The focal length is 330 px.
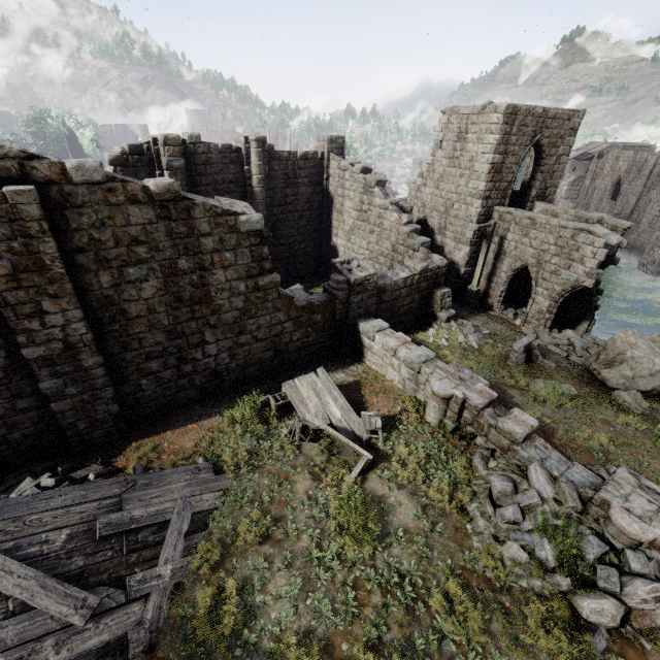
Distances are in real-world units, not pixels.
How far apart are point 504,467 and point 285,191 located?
17437 millimetres

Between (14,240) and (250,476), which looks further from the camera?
(250,476)

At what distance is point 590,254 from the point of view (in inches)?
555

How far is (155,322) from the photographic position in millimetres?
9148

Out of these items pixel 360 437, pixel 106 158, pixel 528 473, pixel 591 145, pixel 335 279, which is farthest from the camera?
pixel 591 145

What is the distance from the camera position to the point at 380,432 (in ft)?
31.0

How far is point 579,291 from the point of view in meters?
17.8

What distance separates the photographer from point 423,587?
6242mm

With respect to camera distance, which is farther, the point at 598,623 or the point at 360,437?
the point at 360,437

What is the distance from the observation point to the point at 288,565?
21.8 ft

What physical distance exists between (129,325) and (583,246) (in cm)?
1757

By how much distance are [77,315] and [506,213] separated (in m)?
18.8

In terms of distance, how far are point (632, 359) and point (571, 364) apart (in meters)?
2.16

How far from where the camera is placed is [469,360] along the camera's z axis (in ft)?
44.2

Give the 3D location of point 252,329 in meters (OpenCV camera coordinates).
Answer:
(-2.61, -0.02, 11.06)

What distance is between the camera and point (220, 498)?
25.9ft

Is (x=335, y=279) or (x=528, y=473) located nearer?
(x=528, y=473)

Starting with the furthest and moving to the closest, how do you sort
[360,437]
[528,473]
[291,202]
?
[291,202], [360,437], [528,473]

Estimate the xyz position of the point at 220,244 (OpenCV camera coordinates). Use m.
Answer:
(-3.07, -2.38, 9.23)

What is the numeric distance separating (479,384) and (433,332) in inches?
216

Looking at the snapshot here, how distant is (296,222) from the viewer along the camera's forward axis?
2058 cm

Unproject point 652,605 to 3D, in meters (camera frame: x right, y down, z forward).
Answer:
(5.53, 4.73, 5.66)

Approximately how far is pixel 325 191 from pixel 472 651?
20.6 m
